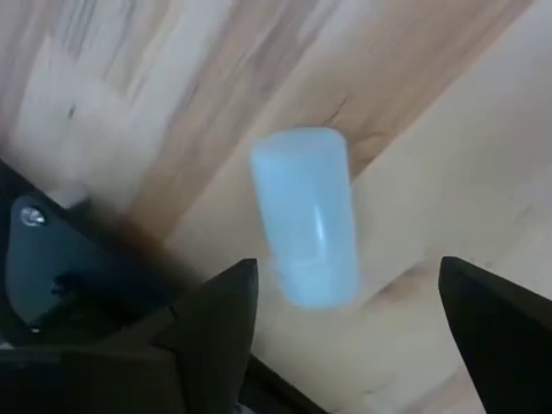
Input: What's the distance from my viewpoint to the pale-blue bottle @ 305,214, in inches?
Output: Approximately 5.2 inches.
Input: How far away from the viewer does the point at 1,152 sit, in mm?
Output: Approximately 206 millimeters.
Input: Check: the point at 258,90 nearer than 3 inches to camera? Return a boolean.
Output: False
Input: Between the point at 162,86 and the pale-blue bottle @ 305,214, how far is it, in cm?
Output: Approximately 8.1 centimeters.
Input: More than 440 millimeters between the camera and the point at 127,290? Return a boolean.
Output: False
